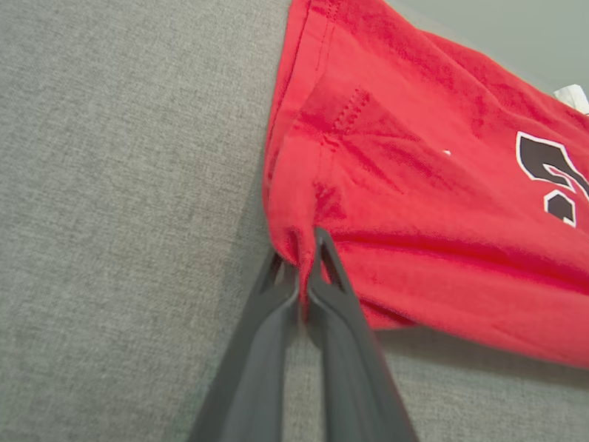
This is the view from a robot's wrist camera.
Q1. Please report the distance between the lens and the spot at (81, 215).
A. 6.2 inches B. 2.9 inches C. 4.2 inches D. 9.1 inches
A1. C. 4.2 inches

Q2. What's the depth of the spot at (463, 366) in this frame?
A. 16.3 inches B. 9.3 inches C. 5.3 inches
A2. C. 5.3 inches

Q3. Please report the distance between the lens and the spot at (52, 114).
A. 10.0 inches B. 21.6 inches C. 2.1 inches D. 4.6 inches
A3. D. 4.6 inches

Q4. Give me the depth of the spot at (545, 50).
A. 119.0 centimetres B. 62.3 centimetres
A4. B. 62.3 centimetres

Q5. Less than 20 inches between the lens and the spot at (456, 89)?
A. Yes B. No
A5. A. Yes

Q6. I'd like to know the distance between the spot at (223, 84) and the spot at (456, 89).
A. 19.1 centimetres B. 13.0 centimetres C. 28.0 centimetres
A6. B. 13.0 centimetres

